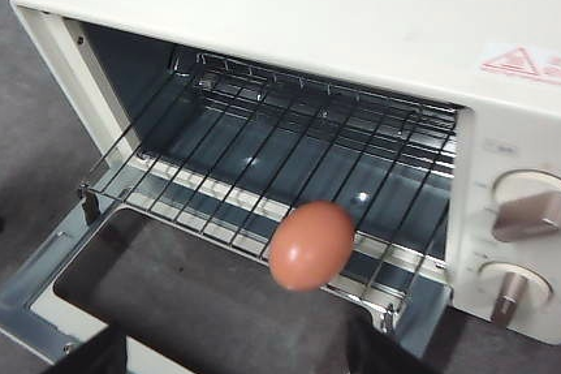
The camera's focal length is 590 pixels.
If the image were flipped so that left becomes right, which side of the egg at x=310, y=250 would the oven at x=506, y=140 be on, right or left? Left.
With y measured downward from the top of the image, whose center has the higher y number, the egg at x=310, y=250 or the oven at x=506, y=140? The egg.
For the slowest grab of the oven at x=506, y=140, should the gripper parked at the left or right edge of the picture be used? Left.
